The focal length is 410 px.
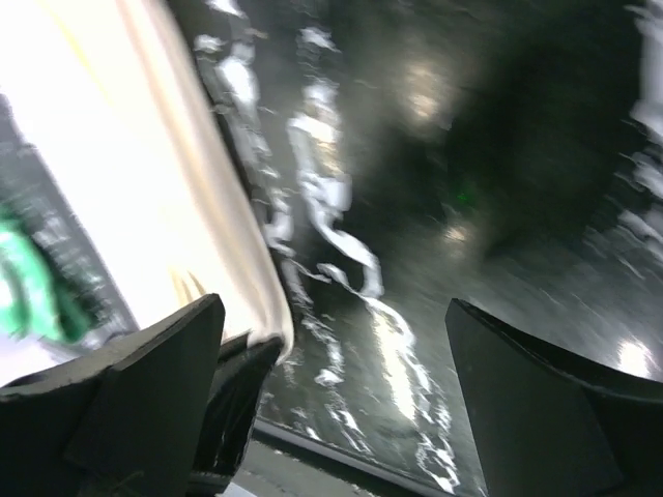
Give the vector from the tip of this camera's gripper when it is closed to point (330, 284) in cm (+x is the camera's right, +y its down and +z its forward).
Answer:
(-0.1, -0.3, 5.8)

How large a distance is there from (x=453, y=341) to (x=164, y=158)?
0.550 ft

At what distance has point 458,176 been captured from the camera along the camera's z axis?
141 mm

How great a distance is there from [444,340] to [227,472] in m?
0.13

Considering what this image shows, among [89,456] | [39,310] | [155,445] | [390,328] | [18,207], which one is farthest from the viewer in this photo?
[39,310]

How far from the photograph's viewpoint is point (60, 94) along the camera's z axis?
0.23 metres

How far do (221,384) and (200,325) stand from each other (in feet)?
0.32

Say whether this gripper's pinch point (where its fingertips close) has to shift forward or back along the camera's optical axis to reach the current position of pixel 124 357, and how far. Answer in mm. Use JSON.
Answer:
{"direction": "back", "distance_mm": 62}

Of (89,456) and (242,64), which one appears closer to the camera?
(89,456)

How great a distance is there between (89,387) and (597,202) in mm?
137

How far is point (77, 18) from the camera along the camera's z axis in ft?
0.63

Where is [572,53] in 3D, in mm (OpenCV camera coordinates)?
(62, -53, 106)

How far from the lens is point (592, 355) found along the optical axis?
0.15 meters

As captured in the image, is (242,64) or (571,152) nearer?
(571,152)

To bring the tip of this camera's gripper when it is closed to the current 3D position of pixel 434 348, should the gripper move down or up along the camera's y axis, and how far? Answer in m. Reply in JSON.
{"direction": "down", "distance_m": 0.026}

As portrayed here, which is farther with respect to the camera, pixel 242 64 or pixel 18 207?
pixel 18 207

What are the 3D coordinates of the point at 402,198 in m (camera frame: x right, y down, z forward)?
(0.026, -0.021, 0.158)

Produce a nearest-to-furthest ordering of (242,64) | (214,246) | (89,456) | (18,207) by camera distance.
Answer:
(89,456) → (242,64) → (214,246) → (18,207)

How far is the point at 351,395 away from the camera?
252 millimetres

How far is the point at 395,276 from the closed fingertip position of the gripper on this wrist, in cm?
4.4

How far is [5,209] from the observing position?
0.44 metres

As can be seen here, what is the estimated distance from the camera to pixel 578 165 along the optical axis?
0.12m

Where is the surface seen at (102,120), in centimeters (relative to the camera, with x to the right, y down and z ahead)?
(-13.0, -7.4, 22.4)

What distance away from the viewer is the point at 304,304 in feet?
0.76

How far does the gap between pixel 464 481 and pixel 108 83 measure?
292 millimetres

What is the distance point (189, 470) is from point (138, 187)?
0.18 meters

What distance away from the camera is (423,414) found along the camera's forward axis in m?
0.22
